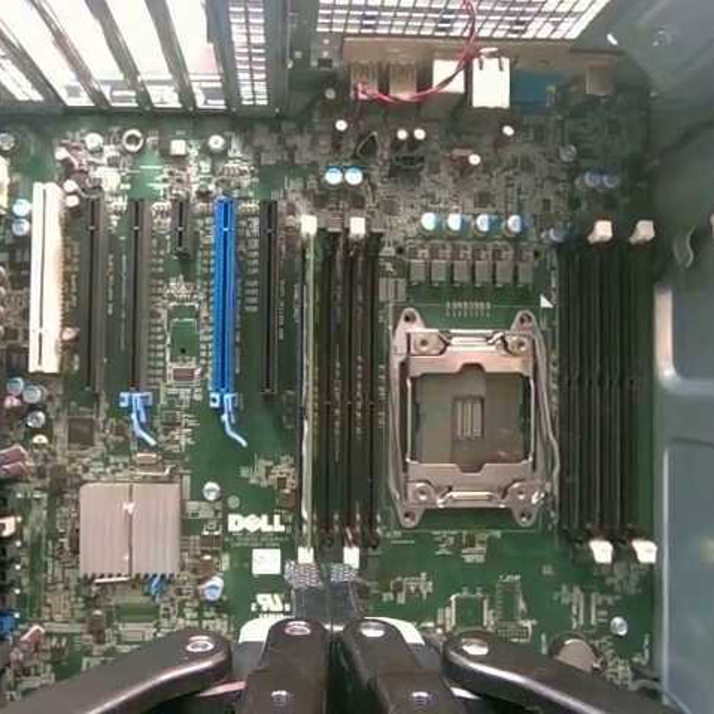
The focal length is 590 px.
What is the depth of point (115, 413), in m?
0.275
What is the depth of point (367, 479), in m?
0.274
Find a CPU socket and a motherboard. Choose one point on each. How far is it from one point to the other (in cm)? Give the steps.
CPU socket: at (471, 444), depth: about 27.6 cm
Motherboard: at (289, 345), depth: about 27.8 cm
Offset in the image plane: about 9.8 cm
Depth offset = 27.8 - 27.6 = 0.2 cm
Straight-line distance = sqrt(offset in the image plane^2 + depth offset^2) = sqrt(9.8^2 + 0.2^2) = 9.8 cm
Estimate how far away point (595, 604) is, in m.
0.278
